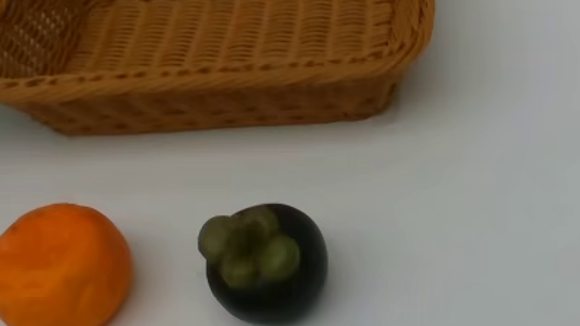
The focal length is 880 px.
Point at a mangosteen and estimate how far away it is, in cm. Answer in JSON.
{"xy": [265, 256], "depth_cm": 42.3}
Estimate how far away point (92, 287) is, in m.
0.45
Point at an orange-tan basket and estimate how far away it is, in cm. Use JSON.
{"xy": [265, 13], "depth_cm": 65.9}
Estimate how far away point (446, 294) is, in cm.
45.7
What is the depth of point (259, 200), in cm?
52.2
